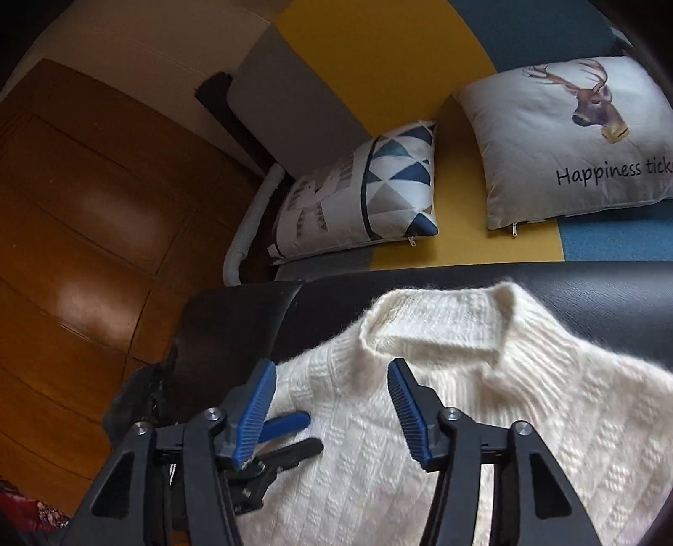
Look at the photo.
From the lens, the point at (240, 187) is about 1278 mm away.
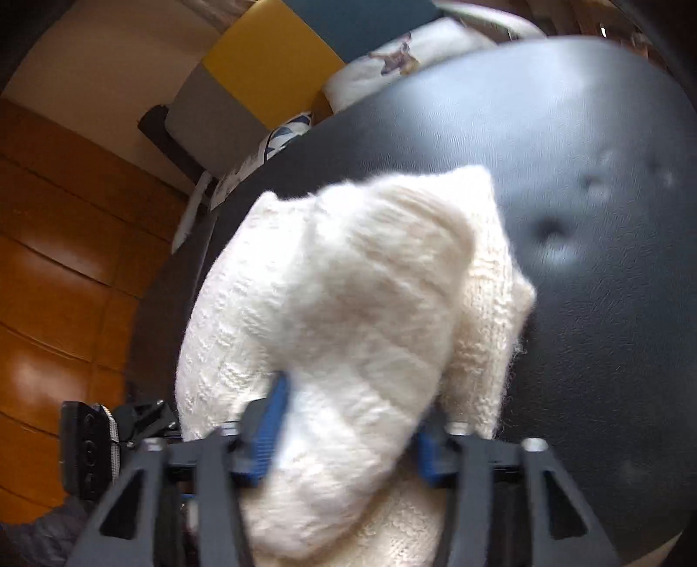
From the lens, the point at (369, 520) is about 81 mm away.
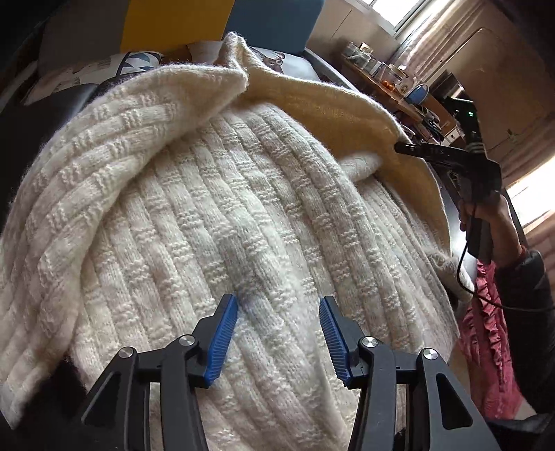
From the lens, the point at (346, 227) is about 164 mm away.
